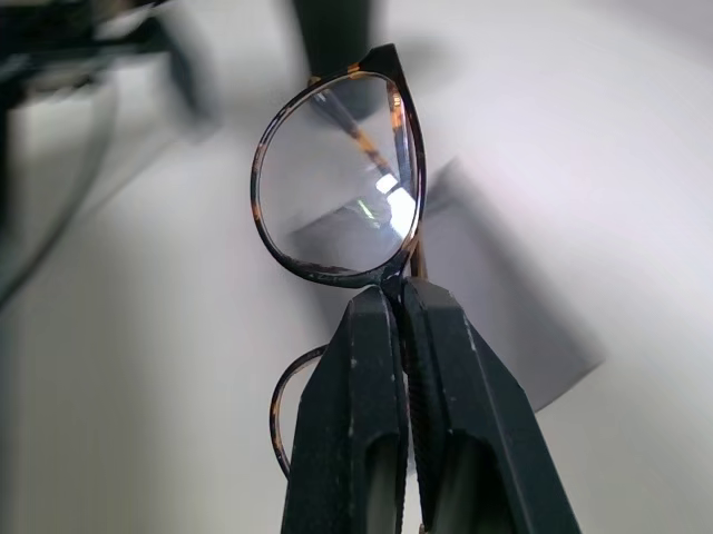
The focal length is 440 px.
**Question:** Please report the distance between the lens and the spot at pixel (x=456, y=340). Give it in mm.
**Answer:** 71 millimeters

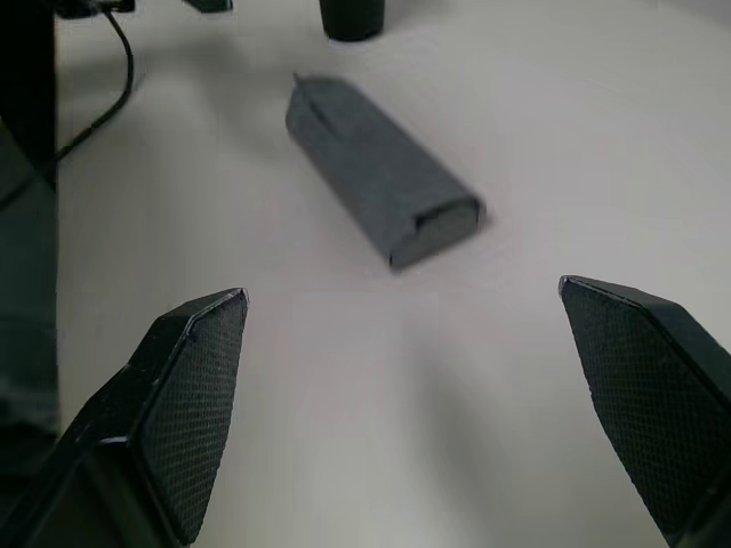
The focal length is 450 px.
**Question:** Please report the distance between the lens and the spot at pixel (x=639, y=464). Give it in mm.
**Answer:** 73 millimeters

